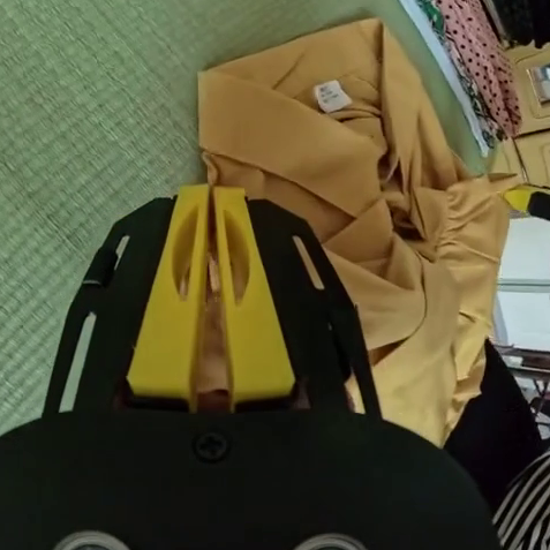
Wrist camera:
**Depth ordering question: point [111, 194] in front of point [258, 325] relative to the camera?**
No

**Depth ordering question: point [476, 40] in front of point [59, 215] relative to the camera?**
No

**Depth ordering question: point [63, 245] in front of point [442, 53] relative to the camera?**
Yes

**Where along the depth axis is point [241, 12], counting from the camera, in inches?**
5.7 inches

**Not the pixel distance, the real one: how far is point [476, 40] from point [59, 215], in inches?**
17.5 inches

**Tell me how far it is between point [63, 245] and point [442, 53]. I need it in inches.**
16.0 inches

**how far apart point [258, 325] and point [241, 12]
I need it in inches.**
6.9 inches

